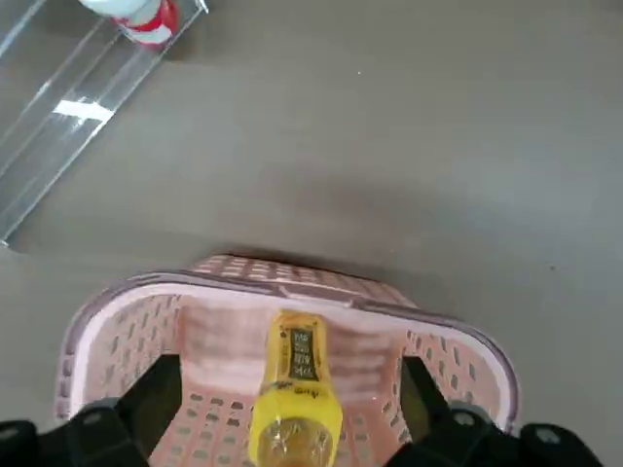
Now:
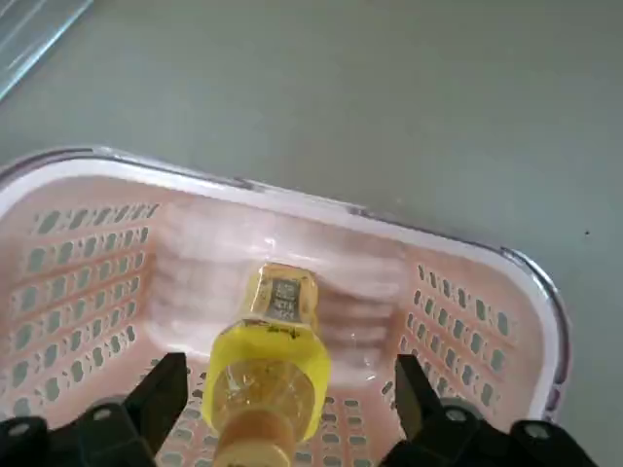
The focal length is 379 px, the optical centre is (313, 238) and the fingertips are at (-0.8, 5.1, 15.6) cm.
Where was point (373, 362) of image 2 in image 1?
[375, 385]
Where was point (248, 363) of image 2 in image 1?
[283, 422]
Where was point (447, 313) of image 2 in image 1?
[432, 352]
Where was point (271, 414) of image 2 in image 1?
[304, 464]
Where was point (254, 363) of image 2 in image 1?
[287, 421]
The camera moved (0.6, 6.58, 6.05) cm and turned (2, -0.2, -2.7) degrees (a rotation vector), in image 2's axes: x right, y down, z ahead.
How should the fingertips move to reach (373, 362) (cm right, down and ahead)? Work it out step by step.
Same point in image 1: (375, 385)
Lens distortion: small
With the camera's turn undone = (375, 385) rotated by (-2, 0.2, 2.7) degrees = (370, 403)
Parallax in y = 403 - 362 = 41 px
Pixels from centre = 403 - 238 = 165 px
Depth = (focal length * move down - pixels from centre * move ahead) / parallax = (379 * 6.58 - 165 * 6.05) / 41 = (2493.82 - 998.25) / 41 = 1495.57 / 41 = 36.5 cm
Right of the camera = (x - centre x) * depth / focal length = (373 - 313) * 36.5 / 379 = 5.8 cm
Down from the camera = (y - centre y) * depth / focal length = (362 - 238) * 36.5 / 379 = 11.9 cm
Offset = (right, down, depth) - fingertips = (5.8, 11.9, 36.5) - (-0.8, 5.1, 15.6) = (6.6, 6.8, 20.9) cm
Between the fingers? no
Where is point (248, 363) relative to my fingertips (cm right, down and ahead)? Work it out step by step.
Same point in image 1: (283, 422)
Lens distortion: small
With the camera's turn undone = (283, 422) rotated by (-2, 0.2, 2.7) degrees = (275, 437)
Parallax in y = 437 - 363 = 74 px
Pixels from centre = 437 - 238 = 199 px
Depth = (focal length * move down - pixels from centre * move ahead) / parallax = (379 * 6.58 - 199 * 6.05) / 74 = (2493.82 - 1203.95) / 74 = 1289.87 / 74 = 17.4 cm
Right of the camera = (x - centre x) * depth / focal length = (248 - 313) * 17.4 / 379 = -3.0 cm
Down from the camera = (y - centre y) * depth / focal length = (363 - 238) * 17.4 / 379 = 5.7 cm
Offset = (right, down, depth) - fingertips = (-3.0, 5.7, 17.4) - (-0.8, 5.1, 15.6) = (-2.2, 0.6, 1.8) cm
Between the fingers? no
